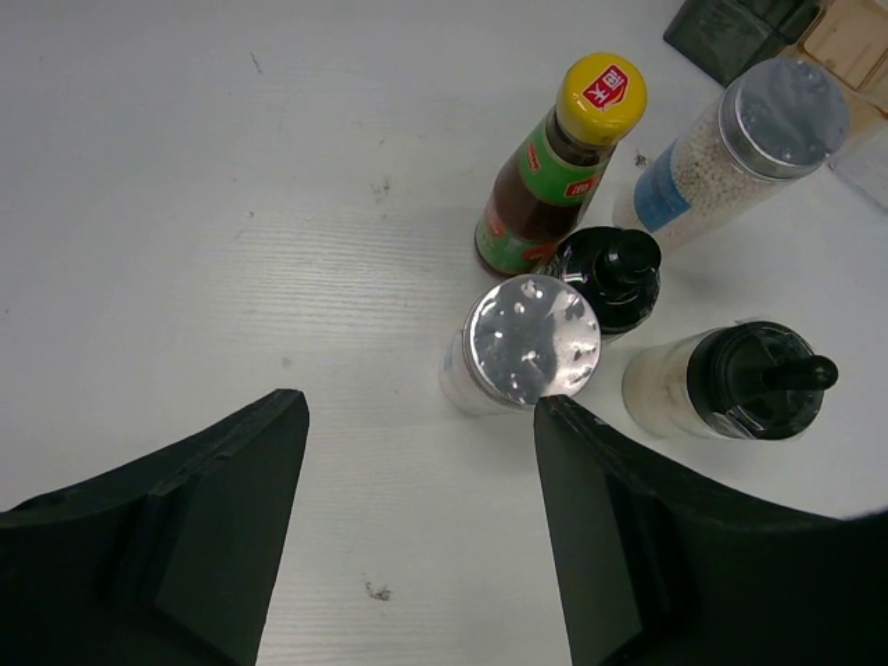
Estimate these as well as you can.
1. how far do I still have to push forward to be even with the sauce bottle located at x=547, y=183
A rough figure will do. Use a full sentence.
The along-axis distance from the fingertips to the sauce bottle located at x=547, y=183 works out to 132 millimetres.
2. Estimate how far the jar located at x=774, y=125 sits to the left or right of the gripper tips. A rough figure will do. Use a full sentence.
The left/right gap between the gripper fingers and the jar located at x=774, y=125 measures 162 millimetres to the right.
3. Does reaching the sauce bottle located at x=547, y=183 mean moving the hand left or right? Use a full sentence.
To reach the sauce bottle located at x=547, y=183, the hand has to go right.
4. Camera-to-jar located at x=774, y=125 range? A rough figure will do. Answer in a sentence.
The distance from the camera to the jar located at x=774, y=125 comes out to 250 millimetres.
